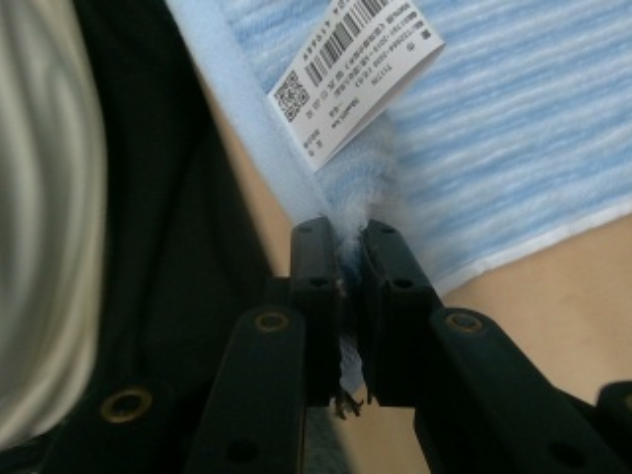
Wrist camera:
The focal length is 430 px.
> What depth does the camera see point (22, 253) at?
0.202 m.
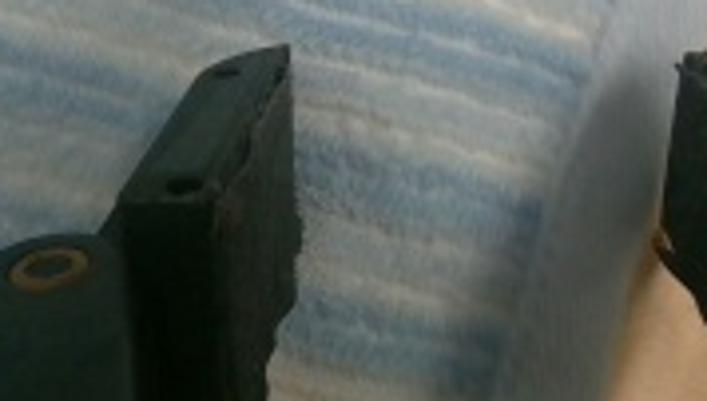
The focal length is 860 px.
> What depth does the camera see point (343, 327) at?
0.124 m.
